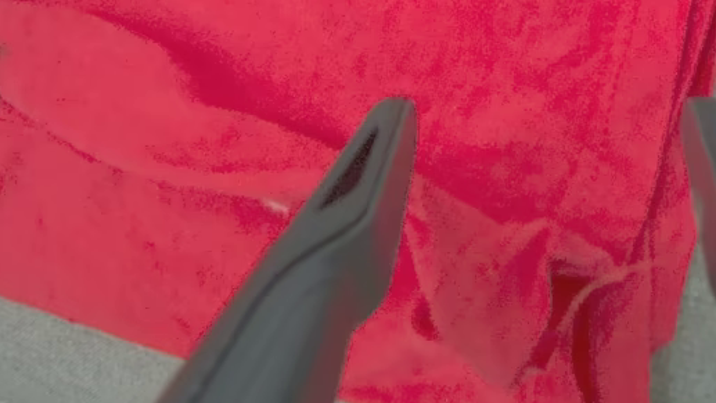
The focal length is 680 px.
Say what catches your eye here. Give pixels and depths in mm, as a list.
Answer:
- doubled hem (697,4): 127 mm

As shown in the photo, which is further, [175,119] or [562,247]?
[175,119]

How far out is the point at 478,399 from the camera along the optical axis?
0.15 m

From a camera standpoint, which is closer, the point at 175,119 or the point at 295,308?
the point at 295,308

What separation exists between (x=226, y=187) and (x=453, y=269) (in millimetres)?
58

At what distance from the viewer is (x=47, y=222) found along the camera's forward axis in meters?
0.20

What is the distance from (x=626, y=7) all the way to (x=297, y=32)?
0.261 feet

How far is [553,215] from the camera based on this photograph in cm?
14.5

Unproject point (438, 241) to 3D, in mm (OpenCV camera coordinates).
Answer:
(17, 9, 150)

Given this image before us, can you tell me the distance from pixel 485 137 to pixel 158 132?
0.08 m

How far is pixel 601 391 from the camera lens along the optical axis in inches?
5.67

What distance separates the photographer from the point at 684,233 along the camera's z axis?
0.443ft

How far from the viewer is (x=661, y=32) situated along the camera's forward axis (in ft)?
0.42

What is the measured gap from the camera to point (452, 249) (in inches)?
5.87

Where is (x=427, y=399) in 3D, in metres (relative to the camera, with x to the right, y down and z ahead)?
(0.016, 0.044, 0.164)

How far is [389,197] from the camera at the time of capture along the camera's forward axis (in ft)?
0.31

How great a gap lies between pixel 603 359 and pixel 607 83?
0.06 m

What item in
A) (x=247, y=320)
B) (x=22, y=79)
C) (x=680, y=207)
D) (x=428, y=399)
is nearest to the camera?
(x=247, y=320)
